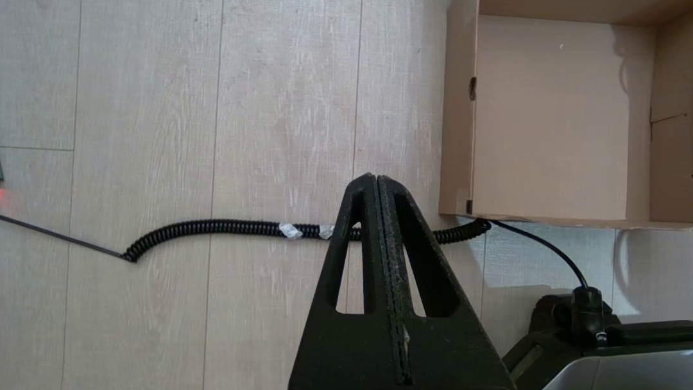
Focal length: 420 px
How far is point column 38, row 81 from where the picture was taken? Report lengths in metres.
0.612 metres
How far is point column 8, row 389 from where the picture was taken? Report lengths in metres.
0.598 metres
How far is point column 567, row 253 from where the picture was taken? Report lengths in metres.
0.659 metres
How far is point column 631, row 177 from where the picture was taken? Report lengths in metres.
0.664 metres
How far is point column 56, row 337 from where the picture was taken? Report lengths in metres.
0.604 metres
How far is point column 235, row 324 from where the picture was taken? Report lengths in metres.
0.621 metres
